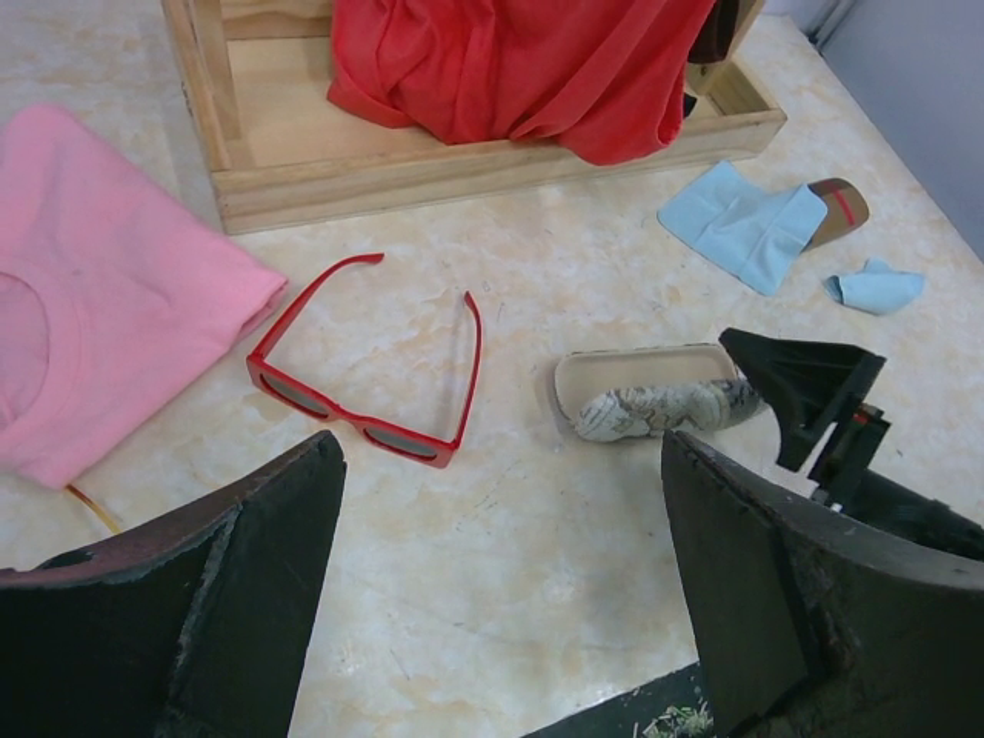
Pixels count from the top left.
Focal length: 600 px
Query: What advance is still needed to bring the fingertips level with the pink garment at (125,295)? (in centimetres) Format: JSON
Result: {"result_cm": 20.5}
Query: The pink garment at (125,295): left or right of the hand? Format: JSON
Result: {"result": "left"}
